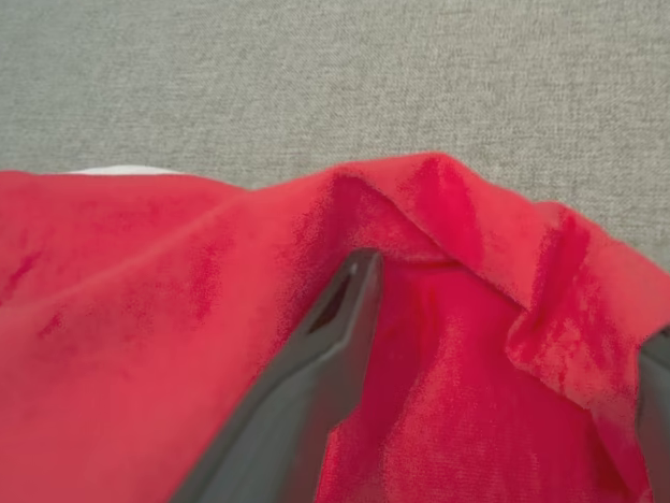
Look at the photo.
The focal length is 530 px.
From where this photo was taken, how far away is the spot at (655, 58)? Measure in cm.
About 13.4 centimetres from the camera.
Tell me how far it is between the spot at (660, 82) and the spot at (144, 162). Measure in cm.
About 17.2 centimetres, straight-line.
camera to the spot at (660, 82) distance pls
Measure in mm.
130 millimetres.
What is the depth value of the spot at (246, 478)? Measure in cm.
Looks like 6.9 centimetres.
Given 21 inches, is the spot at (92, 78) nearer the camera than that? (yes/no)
yes
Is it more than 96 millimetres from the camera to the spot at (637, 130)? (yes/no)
yes
